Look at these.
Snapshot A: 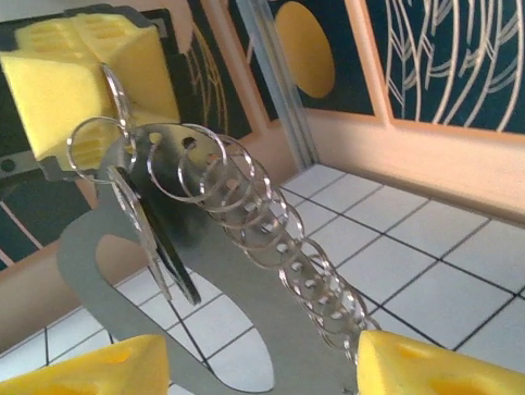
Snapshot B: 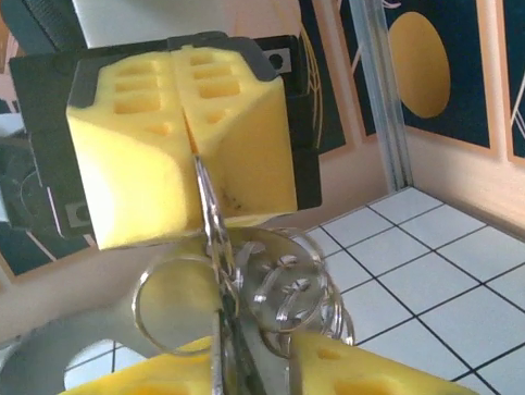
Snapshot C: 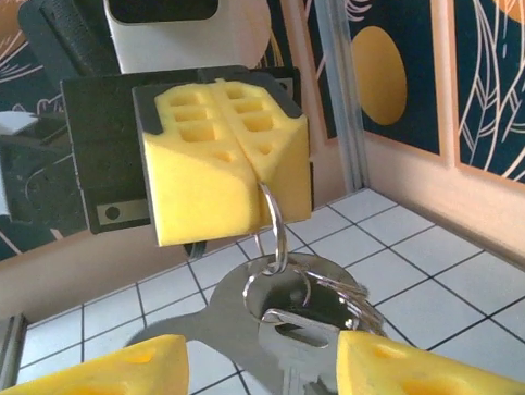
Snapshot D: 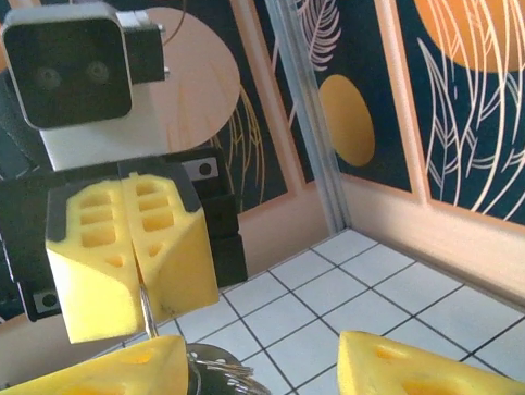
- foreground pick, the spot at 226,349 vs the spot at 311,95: The spot at 226,349
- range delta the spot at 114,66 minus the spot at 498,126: -13.6 inches
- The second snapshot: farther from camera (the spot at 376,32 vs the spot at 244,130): The spot at 376,32
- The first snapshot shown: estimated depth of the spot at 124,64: 5.0 inches
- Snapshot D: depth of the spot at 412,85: 24.2 inches
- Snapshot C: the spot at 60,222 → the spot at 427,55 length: 22.8 inches
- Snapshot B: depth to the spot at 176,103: 3.8 inches
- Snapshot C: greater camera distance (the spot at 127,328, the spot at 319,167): The spot at 319,167
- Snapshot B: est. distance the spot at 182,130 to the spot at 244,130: 0.5 inches
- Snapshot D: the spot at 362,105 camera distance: 29.2 inches
